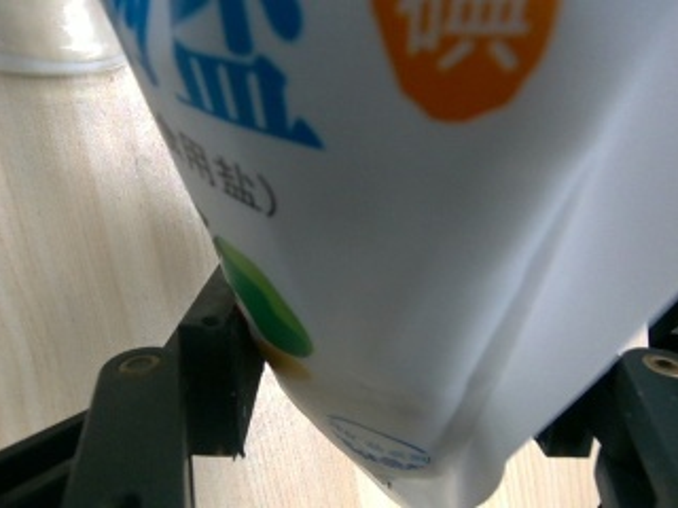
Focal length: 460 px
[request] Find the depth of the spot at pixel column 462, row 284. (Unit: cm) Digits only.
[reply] 5.3
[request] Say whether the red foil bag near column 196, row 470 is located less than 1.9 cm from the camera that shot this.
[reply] Not in the image
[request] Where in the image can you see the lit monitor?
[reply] Lit monitor not visible
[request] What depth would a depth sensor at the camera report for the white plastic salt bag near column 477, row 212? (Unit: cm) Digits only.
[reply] 4.6
